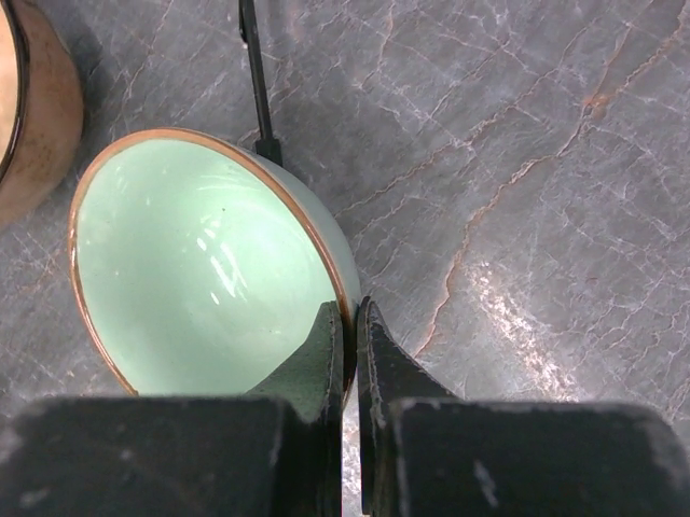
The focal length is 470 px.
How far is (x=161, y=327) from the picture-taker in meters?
0.190

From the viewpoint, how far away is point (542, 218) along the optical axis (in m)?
0.206

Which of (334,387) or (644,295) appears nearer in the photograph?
(334,387)

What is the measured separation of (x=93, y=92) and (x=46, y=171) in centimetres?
6.6

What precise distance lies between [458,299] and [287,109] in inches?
4.81

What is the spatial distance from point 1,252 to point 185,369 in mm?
152

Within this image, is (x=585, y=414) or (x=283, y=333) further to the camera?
(x=283, y=333)

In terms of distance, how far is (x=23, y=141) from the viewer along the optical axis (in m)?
0.181

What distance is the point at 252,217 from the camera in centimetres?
17.6

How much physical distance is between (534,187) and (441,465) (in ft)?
0.647

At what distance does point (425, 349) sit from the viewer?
0.715 ft

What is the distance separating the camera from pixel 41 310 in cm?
25.6

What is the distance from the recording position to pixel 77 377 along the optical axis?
25.4 cm

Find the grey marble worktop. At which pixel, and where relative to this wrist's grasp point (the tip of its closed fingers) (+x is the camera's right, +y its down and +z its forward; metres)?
[571,214], offset (0.098, -0.037, 0.054)

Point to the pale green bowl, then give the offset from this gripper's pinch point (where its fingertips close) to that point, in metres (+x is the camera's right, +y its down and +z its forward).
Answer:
[193,259], offset (-0.063, -0.017, 0.038)

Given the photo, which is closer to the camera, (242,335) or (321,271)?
(321,271)

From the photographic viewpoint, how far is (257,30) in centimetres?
21.0

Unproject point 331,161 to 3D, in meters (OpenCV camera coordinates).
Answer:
(-0.006, -0.046, 0.223)

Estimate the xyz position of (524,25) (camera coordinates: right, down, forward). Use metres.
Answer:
(0.080, -0.104, 0.204)
